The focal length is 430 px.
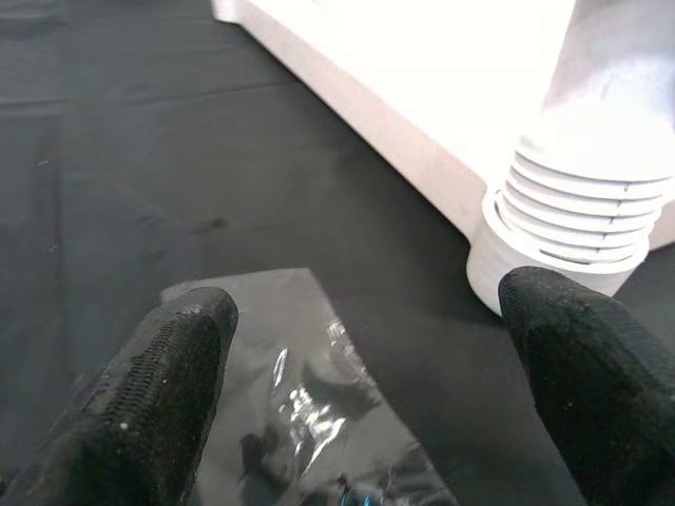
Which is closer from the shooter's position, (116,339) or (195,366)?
(195,366)

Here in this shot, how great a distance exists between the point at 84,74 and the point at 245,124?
169 mm

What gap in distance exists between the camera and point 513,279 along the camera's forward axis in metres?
0.10

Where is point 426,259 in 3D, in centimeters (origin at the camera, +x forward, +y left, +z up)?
(20.3, -4.1, -0.3)

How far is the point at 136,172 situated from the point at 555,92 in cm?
21.9

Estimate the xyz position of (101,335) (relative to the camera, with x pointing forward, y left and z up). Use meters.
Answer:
(0.164, 0.092, -0.032)

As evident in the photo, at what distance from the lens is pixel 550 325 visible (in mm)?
77

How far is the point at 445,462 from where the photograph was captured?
13.1cm

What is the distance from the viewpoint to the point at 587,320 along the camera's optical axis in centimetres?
7.0

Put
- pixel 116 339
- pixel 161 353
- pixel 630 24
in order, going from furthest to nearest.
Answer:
pixel 116 339 > pixel 630 24 > pixel 161 353

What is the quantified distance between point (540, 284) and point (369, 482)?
7.8cm

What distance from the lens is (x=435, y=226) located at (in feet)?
0.72

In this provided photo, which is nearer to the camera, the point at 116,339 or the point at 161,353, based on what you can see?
the point at 161,353

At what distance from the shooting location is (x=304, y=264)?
0.20 m

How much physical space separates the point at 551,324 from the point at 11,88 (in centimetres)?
41.2

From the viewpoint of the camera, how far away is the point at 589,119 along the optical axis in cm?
12.7

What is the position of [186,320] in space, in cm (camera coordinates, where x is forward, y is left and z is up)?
(8.0, 2.9, -1.3)

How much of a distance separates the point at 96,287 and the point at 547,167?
182 millimetres

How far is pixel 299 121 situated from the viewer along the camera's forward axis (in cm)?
30.1

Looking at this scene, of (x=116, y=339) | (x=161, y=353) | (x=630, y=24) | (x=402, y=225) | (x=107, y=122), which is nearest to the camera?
(x=161, y=353)

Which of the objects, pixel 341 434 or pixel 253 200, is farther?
pixel 253 200

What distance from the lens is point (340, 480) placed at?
12.4 cm

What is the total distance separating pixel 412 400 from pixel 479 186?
0.09 metres
